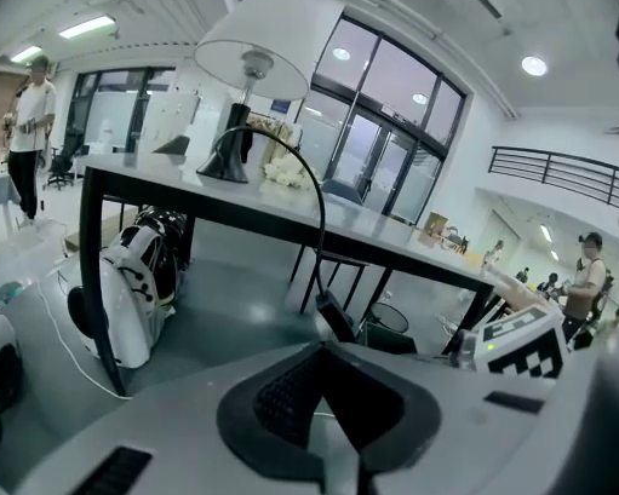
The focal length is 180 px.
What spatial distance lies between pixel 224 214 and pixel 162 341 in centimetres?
76.9

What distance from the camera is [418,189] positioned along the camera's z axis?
3.837 m

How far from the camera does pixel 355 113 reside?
305.2 cm

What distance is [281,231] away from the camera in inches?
10.96

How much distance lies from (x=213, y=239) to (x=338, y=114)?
3.190m

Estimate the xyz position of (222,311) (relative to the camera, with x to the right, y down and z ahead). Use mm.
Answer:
(-471, 343, 908)

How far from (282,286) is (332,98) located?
3531 mm

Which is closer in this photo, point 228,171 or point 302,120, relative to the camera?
point 228,171

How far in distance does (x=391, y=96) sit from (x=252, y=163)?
3.122 metres

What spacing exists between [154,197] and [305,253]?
1789 millimetres

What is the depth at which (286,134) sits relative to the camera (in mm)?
2624

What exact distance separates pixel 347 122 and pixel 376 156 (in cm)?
90.9

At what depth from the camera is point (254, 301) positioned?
107.0 centimetres

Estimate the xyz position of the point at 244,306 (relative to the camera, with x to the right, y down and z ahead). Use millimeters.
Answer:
(-380, 342, 1004)

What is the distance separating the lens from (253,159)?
280.3 cm

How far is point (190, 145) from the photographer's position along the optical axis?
92.48 inches

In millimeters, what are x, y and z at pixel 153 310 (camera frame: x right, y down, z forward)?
(-583, 230, 548)

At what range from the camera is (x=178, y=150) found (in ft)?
2.951

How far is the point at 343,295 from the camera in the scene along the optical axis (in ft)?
4.825

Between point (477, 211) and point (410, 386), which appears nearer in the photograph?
point (410, 386)

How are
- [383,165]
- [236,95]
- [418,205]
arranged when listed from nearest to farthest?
[236,95]
[383,165]
[418,205]

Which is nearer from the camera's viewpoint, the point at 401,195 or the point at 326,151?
the point at 326,151

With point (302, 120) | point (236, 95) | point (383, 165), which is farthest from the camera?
point (383, 165)
